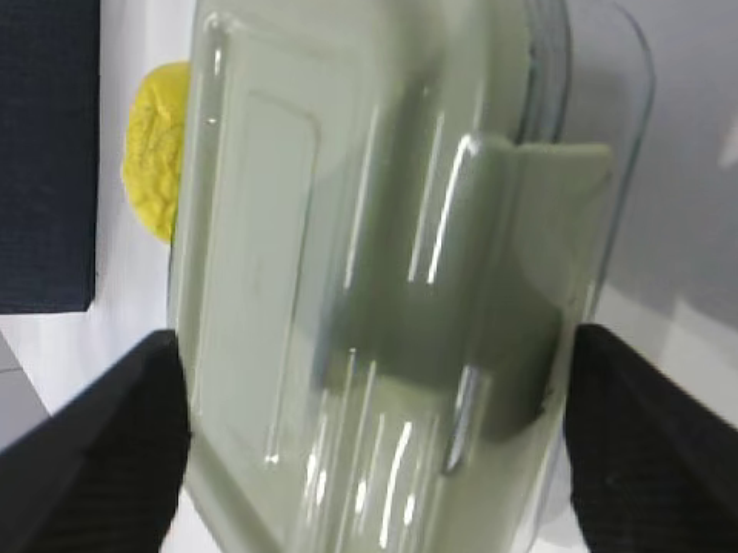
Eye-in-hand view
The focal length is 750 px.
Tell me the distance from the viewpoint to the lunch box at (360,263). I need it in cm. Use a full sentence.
The lunch box at (360,263) lies at roughly 11.0 cm from the camera.
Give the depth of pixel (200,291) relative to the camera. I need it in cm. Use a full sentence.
Pixel (200,291) sits 16.8 cm from the camera.
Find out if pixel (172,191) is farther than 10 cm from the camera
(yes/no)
Yes.
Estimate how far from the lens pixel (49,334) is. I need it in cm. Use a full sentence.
From the lens, pixel (49,334) is about 57.5 cm away.
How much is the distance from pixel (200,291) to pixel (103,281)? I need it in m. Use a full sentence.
The Euclidean distance from pixel (200,291) to pixel (103,281) measures 0.304 m.
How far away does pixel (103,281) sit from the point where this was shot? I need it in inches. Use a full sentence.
Pixel (103,281) has a depth from the camera of 17.6 in.
